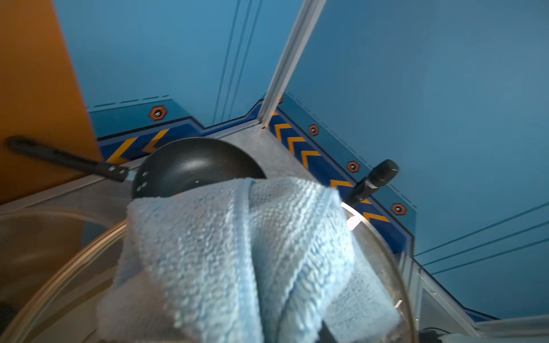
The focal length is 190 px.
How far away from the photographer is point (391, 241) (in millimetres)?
712

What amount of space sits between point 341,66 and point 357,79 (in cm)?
6.6

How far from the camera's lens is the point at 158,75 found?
1.396 ft

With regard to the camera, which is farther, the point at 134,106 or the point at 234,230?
the point at 134,106

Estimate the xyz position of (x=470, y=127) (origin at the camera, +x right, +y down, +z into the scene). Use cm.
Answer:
(50.1, -9.4, 47.5)

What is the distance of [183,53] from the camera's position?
434 millimetres

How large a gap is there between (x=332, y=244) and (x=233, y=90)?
2.111 ft

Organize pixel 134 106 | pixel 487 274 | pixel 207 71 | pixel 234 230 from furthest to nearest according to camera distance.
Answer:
pixel 487 274, pixel 207 71, pixel 134 106, pixel 234 230

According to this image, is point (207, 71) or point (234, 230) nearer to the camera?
point (234, 230)

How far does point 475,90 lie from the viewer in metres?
0.448

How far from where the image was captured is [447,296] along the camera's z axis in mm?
644

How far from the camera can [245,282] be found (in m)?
0.060

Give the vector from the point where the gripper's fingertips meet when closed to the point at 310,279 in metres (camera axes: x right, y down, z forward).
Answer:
(0.014, -0.017, -0.033)

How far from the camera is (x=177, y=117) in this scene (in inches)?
21.47

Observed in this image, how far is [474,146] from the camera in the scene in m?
0.481

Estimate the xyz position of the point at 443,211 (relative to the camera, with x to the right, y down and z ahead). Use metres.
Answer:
(0.527, 0.123, 0.576)

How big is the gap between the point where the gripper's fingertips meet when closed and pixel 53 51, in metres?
0.432

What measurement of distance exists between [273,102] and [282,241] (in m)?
0.798

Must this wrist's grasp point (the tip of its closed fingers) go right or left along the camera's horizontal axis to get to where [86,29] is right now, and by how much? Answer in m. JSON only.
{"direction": "left", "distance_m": 0.281}

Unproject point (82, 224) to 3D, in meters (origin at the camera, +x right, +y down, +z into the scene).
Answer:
(-0.309, 0.088, 0.319)

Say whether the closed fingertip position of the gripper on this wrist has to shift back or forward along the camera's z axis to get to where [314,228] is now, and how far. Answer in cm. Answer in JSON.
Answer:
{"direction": "back", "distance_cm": 2.5}

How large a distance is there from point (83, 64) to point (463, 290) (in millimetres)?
1116

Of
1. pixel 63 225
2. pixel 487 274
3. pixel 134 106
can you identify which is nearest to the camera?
pixel 63 225

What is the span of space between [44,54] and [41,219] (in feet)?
0.769

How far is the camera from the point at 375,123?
611 millimetres

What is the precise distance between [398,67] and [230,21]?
45.9 centimetres

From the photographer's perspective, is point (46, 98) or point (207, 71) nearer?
point (46, 98)
